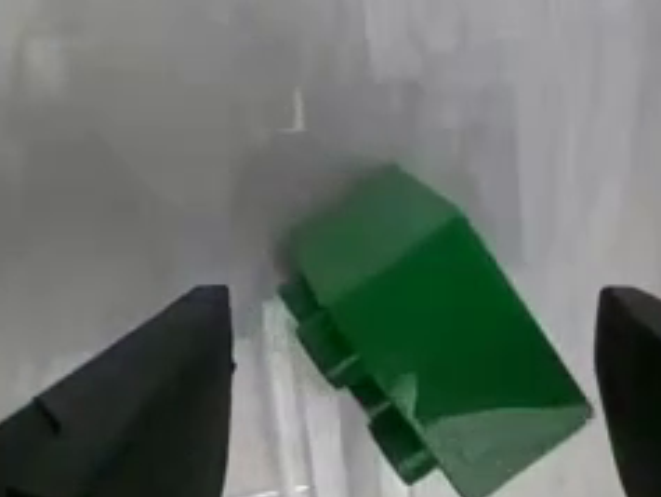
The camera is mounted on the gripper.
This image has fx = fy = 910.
Q1. Is it the spot at (587, 459) or the green block at pixel (428, 333) that's farther from the camera? Answer in a sentence.
A1. Of the spot at (587, 459) and the green block at pixel (428, 333), the more distant from the viewpoint is the spot at (587, 459).

Q2. Is it the spot at (578, 464) or the spot at (322, 129) that's farther from the camera? Answer in a sentence.
A2. Of the spot at (578, 464) and the spot at (322, 129), the more distant from the viewpoint is the spot at (578, 464).

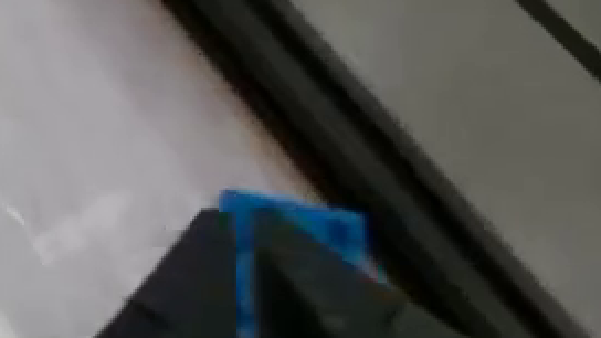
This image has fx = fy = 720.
Q3. Is it the spot at (87, 310) or the black frame rail at pixel (186, 1) that's farther from the camera? Answer in a sentence.
A3. Of the spot at (87, 310) and the black frame rail at pixel (186, 1), the more distant from the viewpoint is the black frame rail at pixel (186, 1).

